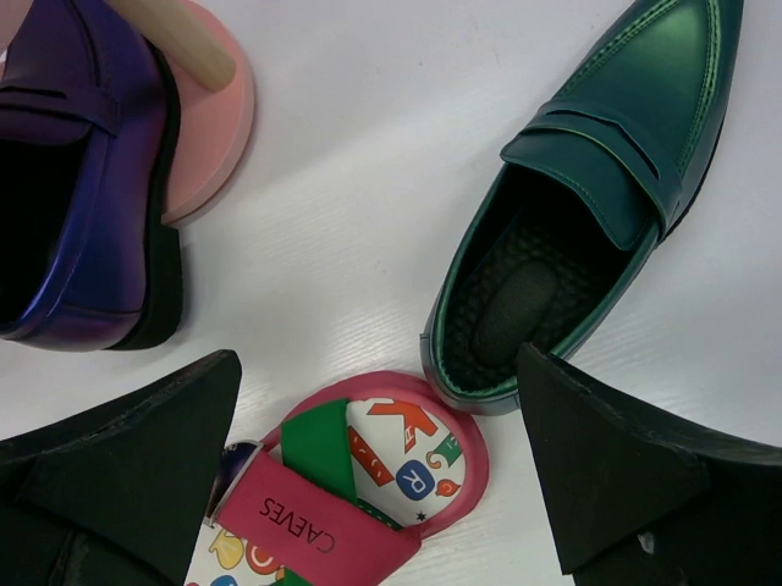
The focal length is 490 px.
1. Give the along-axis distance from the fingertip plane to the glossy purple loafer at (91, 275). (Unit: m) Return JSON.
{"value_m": 0.102}
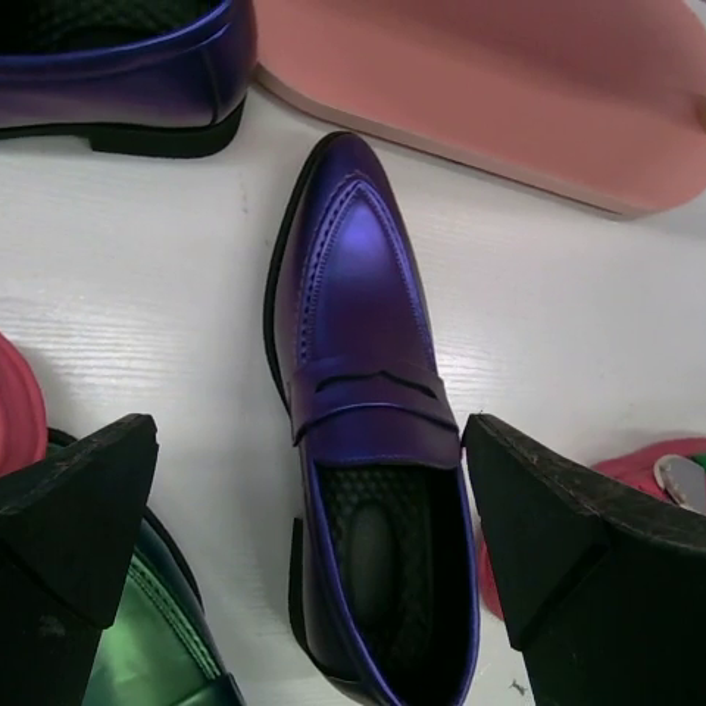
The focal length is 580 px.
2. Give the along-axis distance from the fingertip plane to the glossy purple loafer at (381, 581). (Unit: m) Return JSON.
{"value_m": 0.021}
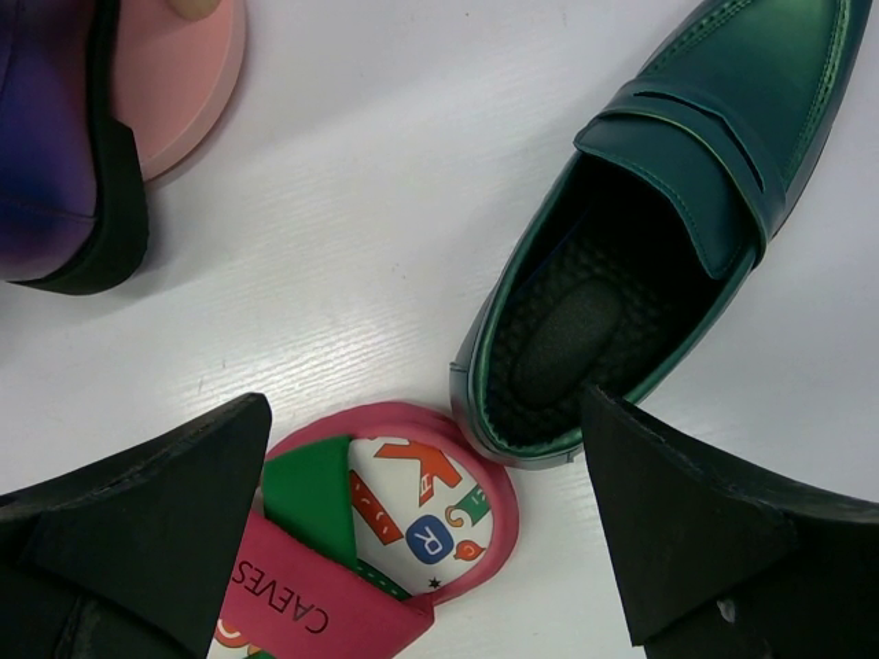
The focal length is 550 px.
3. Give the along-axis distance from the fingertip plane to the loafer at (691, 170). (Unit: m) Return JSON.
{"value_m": 0.092}
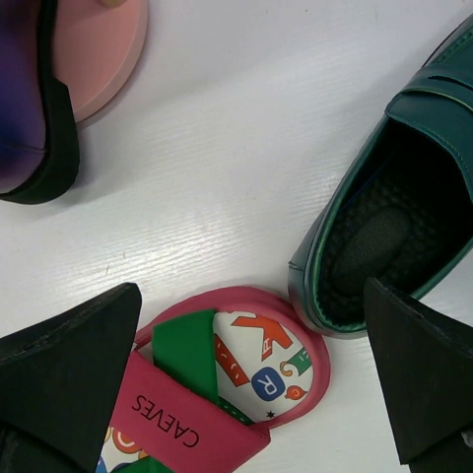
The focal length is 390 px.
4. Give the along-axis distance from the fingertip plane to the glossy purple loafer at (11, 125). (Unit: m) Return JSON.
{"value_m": 0.121}
